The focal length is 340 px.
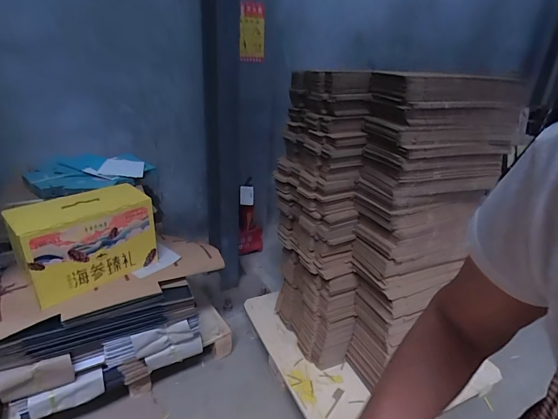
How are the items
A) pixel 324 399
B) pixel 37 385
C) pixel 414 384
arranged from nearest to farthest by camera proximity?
pixel 414 384, pixel 37 385, pixel 324 399

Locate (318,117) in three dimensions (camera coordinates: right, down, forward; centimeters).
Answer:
(13.4, -30.9, 113.7)

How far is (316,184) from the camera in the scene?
3.971ft

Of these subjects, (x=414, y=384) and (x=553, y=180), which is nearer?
(x=553, y=180)

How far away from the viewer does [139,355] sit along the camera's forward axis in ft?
4.012

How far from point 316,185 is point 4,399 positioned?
121.4 cm

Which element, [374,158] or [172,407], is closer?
[374,158]

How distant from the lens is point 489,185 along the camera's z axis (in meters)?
1.175

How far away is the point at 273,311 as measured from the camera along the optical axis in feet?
5.668

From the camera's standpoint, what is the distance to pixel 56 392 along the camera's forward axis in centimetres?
112.2

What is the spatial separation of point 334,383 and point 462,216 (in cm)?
81.0

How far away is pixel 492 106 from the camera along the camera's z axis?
1056 millimetres

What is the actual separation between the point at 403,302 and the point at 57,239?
3.702 ft

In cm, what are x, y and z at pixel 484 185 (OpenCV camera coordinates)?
(71.6, -8.4, 117.2)

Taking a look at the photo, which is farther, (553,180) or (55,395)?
(55,395)

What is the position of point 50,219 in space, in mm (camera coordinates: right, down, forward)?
(-735, 31, 1082)

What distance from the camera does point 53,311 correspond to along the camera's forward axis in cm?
107.1

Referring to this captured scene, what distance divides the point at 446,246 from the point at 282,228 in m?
0.646

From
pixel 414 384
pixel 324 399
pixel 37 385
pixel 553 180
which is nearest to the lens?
pixel 553 180

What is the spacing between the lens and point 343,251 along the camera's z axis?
1283mm

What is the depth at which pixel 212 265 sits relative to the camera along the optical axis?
1.409m

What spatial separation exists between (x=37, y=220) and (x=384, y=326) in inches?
48.73

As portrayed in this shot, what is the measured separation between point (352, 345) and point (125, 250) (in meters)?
0.965
